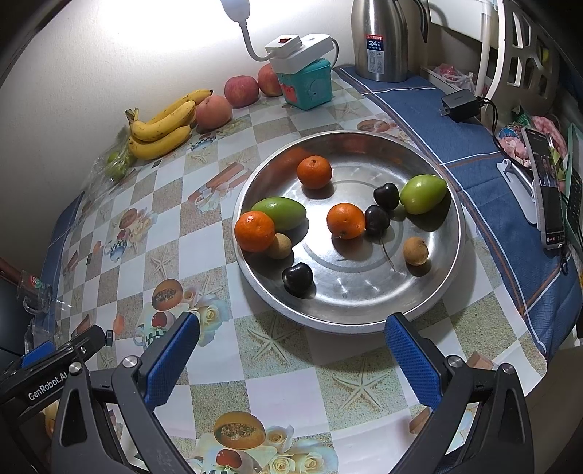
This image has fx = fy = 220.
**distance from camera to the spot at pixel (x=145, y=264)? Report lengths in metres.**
approximately 0.269 metres

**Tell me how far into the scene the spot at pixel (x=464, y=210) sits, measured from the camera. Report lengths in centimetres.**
approximately 20.0 centimetres

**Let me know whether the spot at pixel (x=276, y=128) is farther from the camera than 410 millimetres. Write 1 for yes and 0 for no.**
0

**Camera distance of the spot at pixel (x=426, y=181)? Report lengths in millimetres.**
approximately 183 millimetres

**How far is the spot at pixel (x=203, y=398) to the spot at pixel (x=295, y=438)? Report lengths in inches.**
approximately 3.9 inches

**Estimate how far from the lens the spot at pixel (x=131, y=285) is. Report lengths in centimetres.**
approximately 26.0 centimetres

